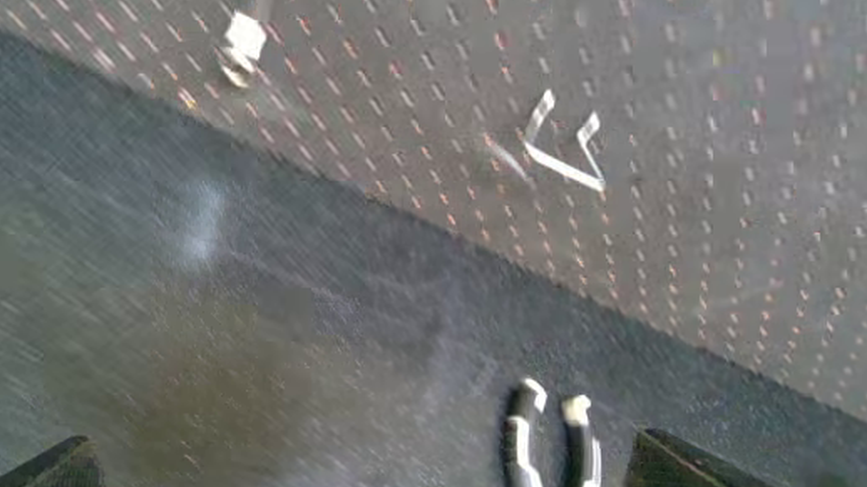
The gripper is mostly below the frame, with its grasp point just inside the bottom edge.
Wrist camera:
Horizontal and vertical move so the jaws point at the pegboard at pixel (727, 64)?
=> right 16.0 cm; up 4.8 cm
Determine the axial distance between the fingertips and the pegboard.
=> approximately 20.6 cm
